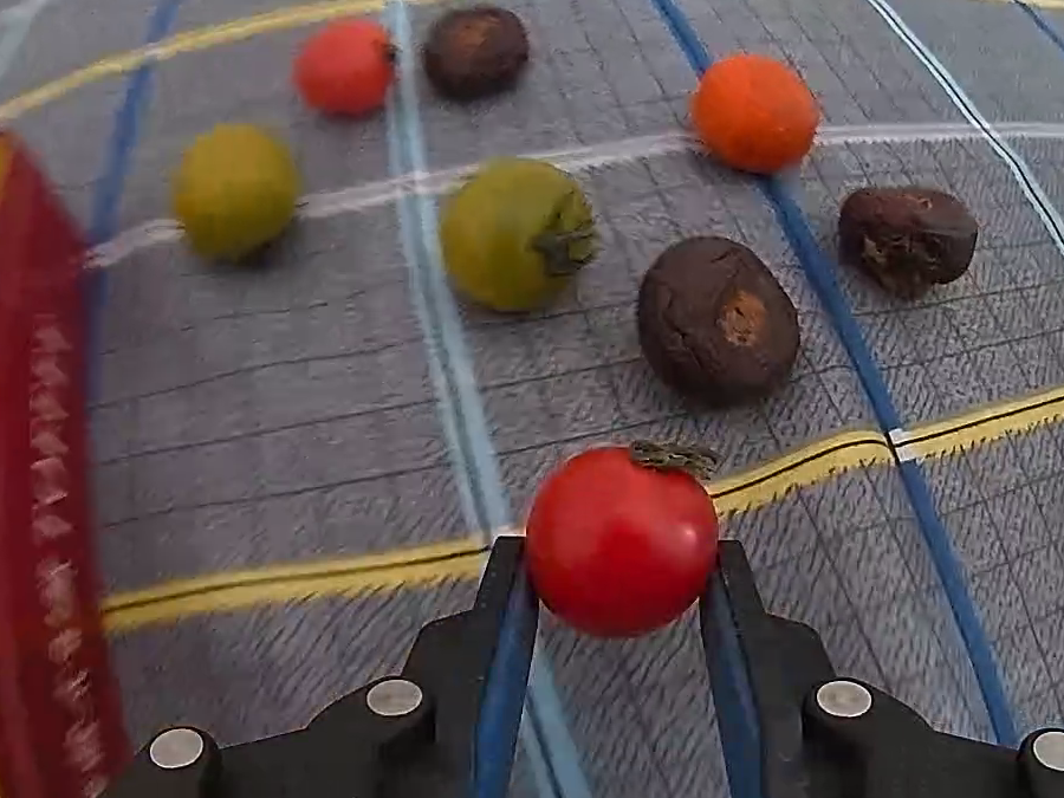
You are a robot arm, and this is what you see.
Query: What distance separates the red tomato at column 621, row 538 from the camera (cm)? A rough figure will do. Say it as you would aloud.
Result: eleven centimetres
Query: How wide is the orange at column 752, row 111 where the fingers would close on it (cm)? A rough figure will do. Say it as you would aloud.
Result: four centimetres
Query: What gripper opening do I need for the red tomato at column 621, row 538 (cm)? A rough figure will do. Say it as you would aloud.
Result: three centimetres
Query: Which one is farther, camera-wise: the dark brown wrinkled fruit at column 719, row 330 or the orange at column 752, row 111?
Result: the orange
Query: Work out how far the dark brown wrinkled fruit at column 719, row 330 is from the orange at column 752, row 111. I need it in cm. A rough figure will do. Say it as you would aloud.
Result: eight centimetres
